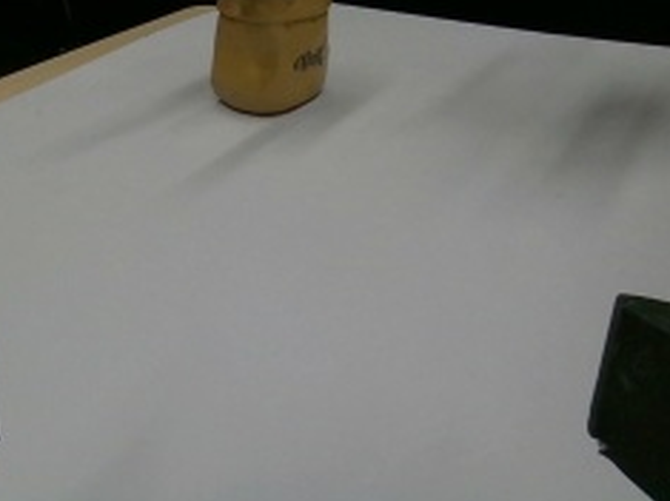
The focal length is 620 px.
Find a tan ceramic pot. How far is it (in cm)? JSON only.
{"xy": [272, 52], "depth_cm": 39.7}
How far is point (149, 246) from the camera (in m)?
0.310
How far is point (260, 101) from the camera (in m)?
0.415
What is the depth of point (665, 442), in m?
0.080
